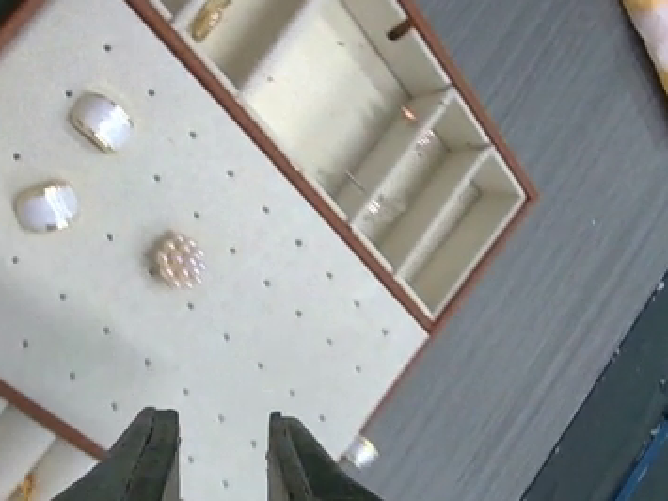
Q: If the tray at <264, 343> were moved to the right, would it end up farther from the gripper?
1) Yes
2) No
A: 1) Yes
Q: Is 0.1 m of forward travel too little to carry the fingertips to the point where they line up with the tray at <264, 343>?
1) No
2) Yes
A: 1) No
